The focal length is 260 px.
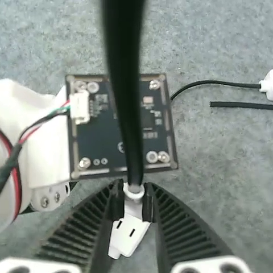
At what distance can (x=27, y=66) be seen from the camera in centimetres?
27.0

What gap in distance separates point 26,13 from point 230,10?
227 mm

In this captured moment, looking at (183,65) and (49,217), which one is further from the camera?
(183,65)

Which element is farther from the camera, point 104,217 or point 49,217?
point 49,217

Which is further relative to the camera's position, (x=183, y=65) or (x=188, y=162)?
(x=183, y=65)

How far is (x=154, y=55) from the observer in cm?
27.1

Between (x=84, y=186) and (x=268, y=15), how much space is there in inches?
10.67

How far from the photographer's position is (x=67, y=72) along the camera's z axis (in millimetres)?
267

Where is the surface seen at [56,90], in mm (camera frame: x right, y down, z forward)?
(-79, -45, 260)

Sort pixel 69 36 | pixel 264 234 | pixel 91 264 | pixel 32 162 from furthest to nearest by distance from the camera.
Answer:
pixel 69 36
pixel 264 234
pixel 32 162
pixel 91 264

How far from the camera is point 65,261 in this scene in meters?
0.077

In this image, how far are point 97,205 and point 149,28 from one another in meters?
0.232

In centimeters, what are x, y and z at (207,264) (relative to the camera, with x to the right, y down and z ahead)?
(2.0, 3.6, 7.2)

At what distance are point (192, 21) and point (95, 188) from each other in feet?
0.676

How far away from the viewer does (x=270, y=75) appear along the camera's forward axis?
0.244 m

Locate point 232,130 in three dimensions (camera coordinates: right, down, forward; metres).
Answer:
(0.093, -0.005, 0.243)

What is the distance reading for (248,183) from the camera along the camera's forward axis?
0.227 meters

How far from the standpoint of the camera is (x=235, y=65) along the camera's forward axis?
26.5 cm

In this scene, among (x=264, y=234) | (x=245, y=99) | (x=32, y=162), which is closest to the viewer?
(x=32, y=162)

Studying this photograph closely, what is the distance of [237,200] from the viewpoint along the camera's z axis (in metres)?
0.224

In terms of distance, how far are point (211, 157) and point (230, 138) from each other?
0.028 m

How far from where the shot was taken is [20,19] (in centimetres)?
28.8

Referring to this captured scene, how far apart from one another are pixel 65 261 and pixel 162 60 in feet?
0.752
